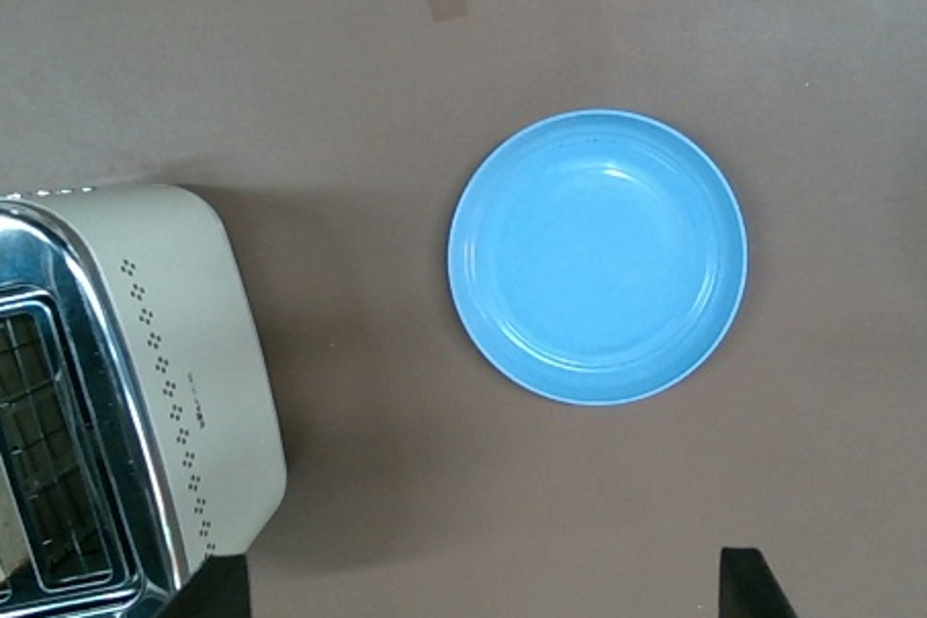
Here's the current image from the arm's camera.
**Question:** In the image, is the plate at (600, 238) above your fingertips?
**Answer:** yes

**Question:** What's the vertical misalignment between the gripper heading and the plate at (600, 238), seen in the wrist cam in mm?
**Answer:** 49 up

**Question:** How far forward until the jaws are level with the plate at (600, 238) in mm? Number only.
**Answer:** 383

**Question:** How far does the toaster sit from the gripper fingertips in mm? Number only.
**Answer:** 295

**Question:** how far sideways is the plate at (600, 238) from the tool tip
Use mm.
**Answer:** 50 to the right

